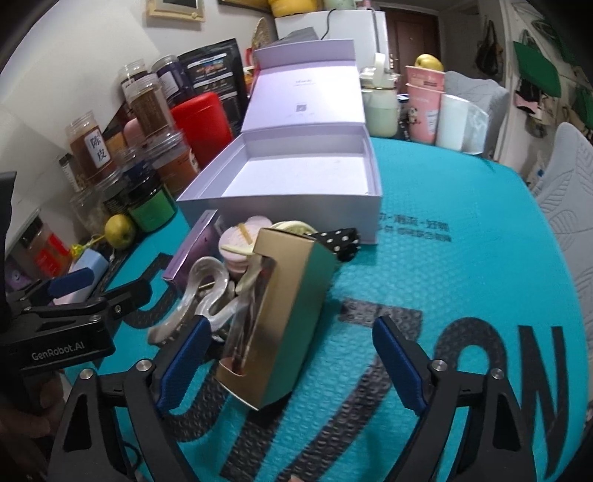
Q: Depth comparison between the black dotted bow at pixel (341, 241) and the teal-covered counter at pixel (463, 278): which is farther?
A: teal-covered counter
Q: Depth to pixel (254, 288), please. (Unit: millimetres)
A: 120
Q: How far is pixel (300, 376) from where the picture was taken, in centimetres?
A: 15.0
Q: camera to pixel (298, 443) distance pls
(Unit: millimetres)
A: 114
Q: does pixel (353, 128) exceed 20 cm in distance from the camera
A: Yes.
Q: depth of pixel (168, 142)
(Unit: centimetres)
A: 28.6
